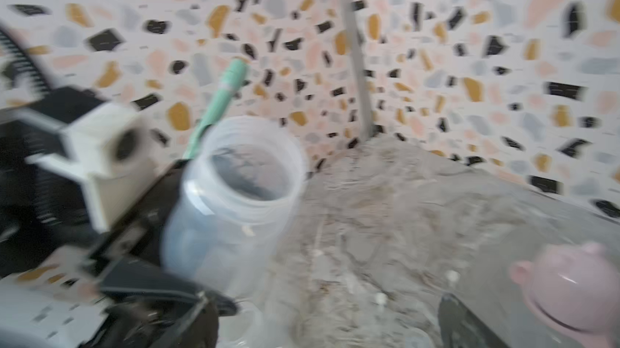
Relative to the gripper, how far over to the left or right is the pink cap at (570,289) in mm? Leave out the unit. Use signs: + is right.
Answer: +221
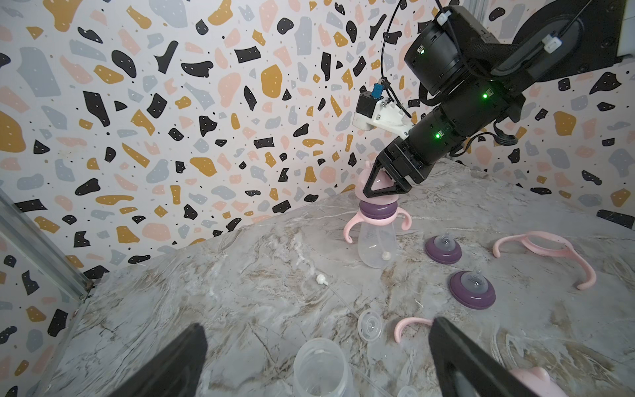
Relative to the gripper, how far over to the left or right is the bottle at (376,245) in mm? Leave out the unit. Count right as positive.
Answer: +135
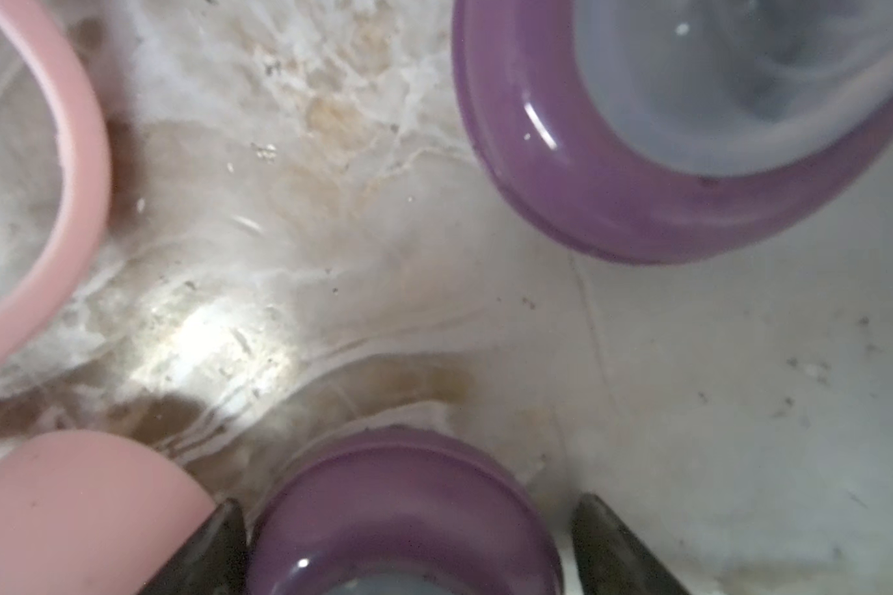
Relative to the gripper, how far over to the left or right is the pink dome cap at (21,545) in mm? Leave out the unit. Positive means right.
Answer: -68
